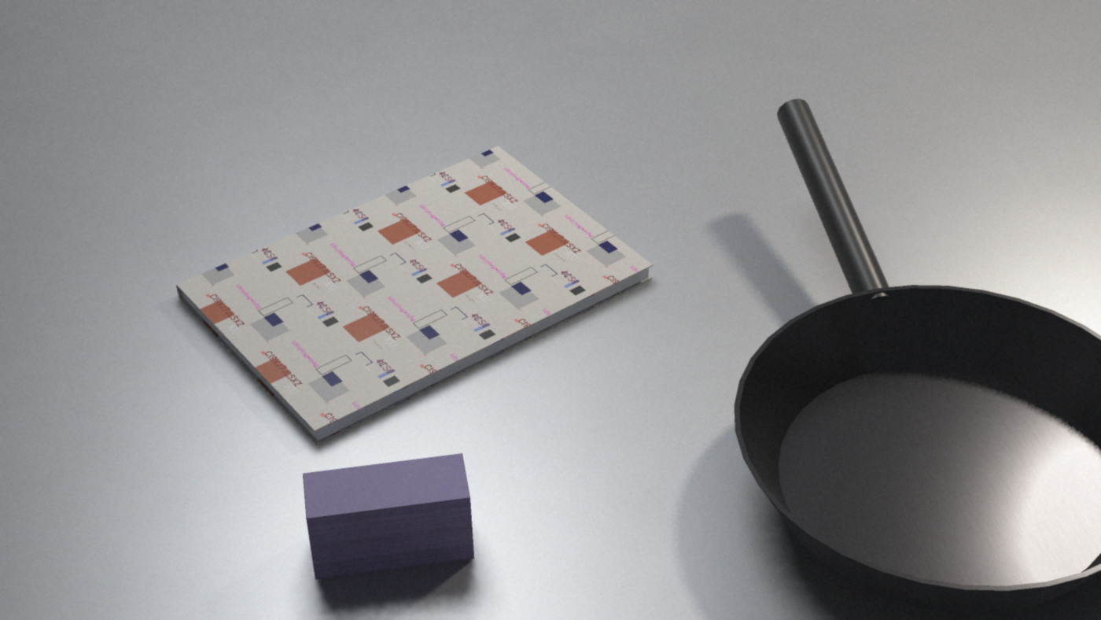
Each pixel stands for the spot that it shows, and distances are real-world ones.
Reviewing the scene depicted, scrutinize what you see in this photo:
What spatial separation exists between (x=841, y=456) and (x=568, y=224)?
262 millimetres

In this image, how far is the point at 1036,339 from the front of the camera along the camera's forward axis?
1041 millimetres

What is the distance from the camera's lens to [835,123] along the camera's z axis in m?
1.271

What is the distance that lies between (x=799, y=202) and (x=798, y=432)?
0.754 ft

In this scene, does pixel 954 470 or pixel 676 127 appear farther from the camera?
pixel 676 127

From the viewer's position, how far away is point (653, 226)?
1.181 metres

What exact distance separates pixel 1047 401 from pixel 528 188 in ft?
1.214

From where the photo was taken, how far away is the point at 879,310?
105.5cm

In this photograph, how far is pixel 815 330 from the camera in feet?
3.416

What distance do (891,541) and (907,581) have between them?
70mm

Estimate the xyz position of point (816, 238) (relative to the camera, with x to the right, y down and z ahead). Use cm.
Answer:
(17.5, -4.7, 116.8)

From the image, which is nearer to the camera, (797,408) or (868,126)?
(797,408)

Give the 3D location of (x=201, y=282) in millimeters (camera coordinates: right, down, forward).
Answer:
(-221, -18, 1126)

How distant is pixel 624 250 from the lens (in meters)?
1.143

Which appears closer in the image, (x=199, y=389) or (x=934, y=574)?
(x=934, y=574)

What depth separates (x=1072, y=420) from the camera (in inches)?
40.33

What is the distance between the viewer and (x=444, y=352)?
1.069 m
